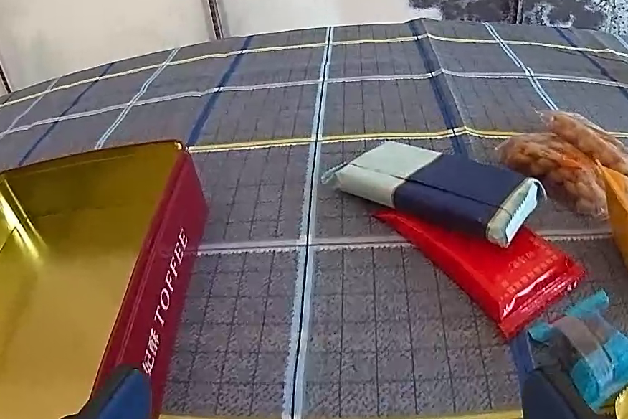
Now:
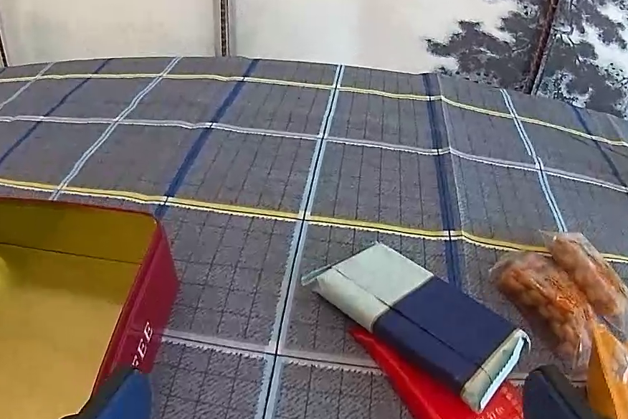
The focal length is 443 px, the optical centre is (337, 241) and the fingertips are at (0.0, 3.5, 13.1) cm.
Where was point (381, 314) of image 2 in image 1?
[399, 186]
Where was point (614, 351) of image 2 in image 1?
[627, 186]
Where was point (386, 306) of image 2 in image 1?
[402, 180]
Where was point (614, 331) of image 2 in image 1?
[624, 174]
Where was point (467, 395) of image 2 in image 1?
[492, 233]
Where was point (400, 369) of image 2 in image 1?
[426, 232]
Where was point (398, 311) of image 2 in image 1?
[414, 181]
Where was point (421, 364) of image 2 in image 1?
[444, 220]
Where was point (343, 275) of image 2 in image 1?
[359, 166]
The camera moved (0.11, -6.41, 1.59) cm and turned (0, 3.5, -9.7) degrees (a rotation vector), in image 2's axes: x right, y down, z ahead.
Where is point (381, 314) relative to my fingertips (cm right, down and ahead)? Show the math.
In image 1: (399, 186)
Lens distortion: small
Without the rotation = (399, 186) rotated by (0, -3.5, 9.7) degrees = (380, 195)
Parallax in y = 195 − 314 = -119 px
Pixels from centre = 195 − 241 = -46 px
Depth = (focal length × move down − pixels from centre × move ahead) / parallax = (443 × (-6.41) − (-46) × 1.59) / (-119) = (-2839.63 − (-73.14)) / (-119) = -2766.49 / (-119) = 23.2 cm
Right of the camera = (x − centre x) × depth / focal length = (381 − 337) × 23.2 / 443 = 2.3 cm
Down from the camera = (y − centre y) × depth / focal length = (314 − 241) × 23.2 / 443 = 3.8 cm
From the fingertips = (right, down, depth) − fingertips = (2.3, 3.8, 23.2) − (0.0, 3.5, 13.1) = (2.3, 0.3, 10.1) cm
Between the fingers? no
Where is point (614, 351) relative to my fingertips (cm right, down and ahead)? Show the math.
In image 1: (627, 186)
Lens distortion: too large to triangulate
Depth ≈ 20.3 cm
Right of the camera ≈ 15.2 cm
Down from the camera ≈ 6.0 cm
From the fingertips = (right, down, depth) − fingertips = (15.2, 6.0, 20.3) − (0.0, 3.5, 13.1) = (15.2, 2.5, 7.2) cm
Between the fingers? no
